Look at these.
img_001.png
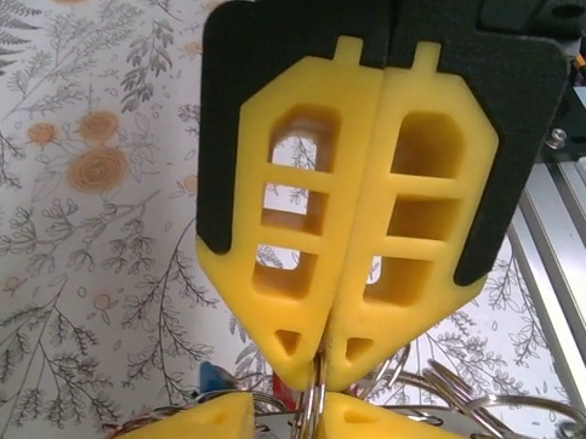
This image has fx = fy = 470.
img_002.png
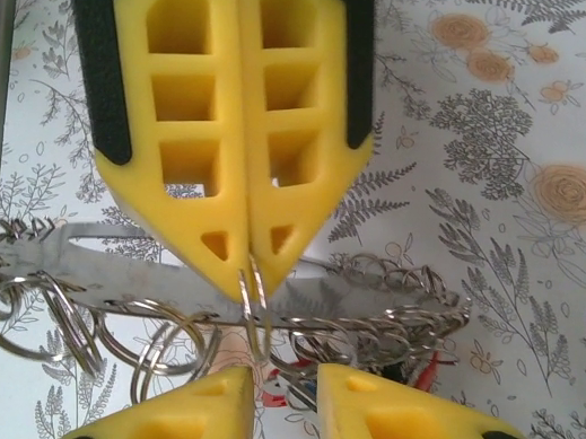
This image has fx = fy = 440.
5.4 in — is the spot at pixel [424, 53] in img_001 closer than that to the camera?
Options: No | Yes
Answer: Yes
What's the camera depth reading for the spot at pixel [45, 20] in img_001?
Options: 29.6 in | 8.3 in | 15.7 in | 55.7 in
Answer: 15.7 in
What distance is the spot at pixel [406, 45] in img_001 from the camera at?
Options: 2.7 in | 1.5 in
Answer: 2.7 in
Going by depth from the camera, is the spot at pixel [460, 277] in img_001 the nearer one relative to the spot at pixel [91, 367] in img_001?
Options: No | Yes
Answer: Yes
